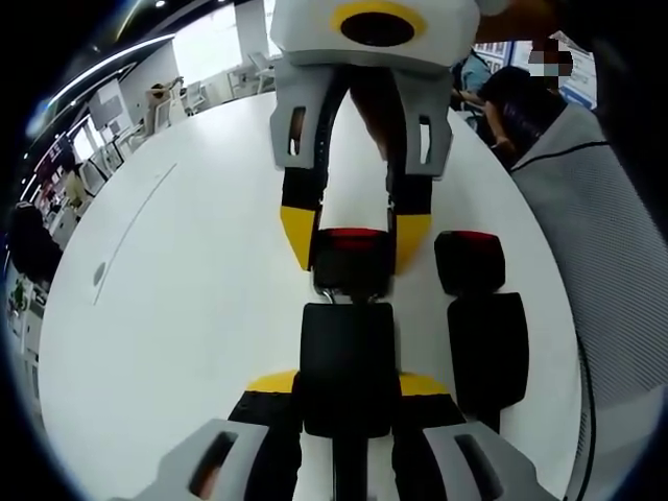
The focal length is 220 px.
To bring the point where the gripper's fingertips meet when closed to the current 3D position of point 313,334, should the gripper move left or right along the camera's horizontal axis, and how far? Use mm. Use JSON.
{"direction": "left", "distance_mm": 20}

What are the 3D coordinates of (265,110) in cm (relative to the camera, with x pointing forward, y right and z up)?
(39.3, -18.1, 35.8)

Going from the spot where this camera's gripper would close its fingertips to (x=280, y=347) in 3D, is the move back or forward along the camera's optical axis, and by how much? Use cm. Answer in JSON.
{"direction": "forward", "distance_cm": 2.5}

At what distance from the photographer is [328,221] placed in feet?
0.64

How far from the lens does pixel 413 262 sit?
0.566 feet

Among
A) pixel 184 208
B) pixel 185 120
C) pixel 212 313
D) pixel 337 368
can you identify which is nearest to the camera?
pixel 337 368

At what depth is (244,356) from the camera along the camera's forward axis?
0.447 ft

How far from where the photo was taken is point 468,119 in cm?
78.0

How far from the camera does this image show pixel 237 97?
2594 millimetres

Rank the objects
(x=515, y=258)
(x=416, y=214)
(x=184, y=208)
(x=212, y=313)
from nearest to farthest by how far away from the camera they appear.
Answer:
(x=416, y=214)
(x=212, y=313)
(x=515, y=258)
(x=184, y=208)

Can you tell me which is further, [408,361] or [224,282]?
[224,282]

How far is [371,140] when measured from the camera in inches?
10.91

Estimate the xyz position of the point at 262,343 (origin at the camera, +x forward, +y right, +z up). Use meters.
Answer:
(0.141, -0.057, -0.054)

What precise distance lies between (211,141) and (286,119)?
1.158 ft

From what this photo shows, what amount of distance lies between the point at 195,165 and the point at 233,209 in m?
0.18

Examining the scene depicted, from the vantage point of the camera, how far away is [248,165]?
0.26m

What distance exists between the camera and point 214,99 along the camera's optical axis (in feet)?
8.04

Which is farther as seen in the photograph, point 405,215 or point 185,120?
point 185,120

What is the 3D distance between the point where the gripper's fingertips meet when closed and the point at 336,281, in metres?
0.06

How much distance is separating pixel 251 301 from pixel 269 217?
8.5 cm

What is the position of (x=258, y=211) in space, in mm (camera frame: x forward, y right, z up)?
(207, -87, 56)

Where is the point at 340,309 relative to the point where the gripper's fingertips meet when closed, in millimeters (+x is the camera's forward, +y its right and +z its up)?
(4, -6, 35)

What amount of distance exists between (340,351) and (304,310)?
30 mm

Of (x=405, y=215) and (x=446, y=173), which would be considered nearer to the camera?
(x=405, y=215)

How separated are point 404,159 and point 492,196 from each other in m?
0.18

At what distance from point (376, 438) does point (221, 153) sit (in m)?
0.40

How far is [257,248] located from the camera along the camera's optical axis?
0.18 metres
